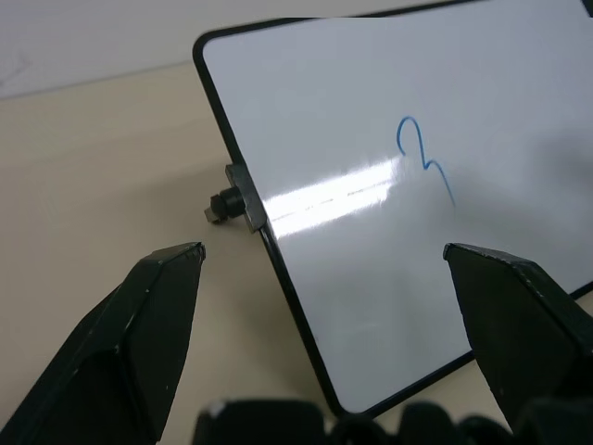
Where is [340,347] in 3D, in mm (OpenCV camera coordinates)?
(21, 58, 173)

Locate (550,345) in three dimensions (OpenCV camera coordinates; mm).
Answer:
(46, 22, 65)

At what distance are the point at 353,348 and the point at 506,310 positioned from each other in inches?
4.20

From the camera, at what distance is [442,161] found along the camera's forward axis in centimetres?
21.3

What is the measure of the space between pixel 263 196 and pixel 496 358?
12.5 cm

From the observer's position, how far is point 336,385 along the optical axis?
16.9 cm

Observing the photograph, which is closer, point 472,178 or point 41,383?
point 41,383

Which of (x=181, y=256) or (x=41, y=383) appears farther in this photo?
(x=181, y=256)

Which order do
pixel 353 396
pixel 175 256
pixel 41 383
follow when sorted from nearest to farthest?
pixel 41 383
pixel 175 256
pixel 353 396

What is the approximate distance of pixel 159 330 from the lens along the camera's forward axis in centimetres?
7.1

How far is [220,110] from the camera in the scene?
185 millimetres

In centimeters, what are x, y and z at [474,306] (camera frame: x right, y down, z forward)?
(4.4, 2.0, 9.0)

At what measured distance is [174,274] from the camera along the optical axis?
0.265 feet

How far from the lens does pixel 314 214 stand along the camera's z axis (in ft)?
0.610

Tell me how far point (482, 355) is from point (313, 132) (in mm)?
141

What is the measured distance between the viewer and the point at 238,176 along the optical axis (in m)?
0.177

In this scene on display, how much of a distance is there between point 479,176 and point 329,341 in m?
0.134

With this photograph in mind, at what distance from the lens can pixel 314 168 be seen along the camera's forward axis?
0.191 m

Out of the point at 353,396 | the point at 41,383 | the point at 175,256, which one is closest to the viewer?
the point at 41,383

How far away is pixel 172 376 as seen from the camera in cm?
7.8

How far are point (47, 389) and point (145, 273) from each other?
26 mm
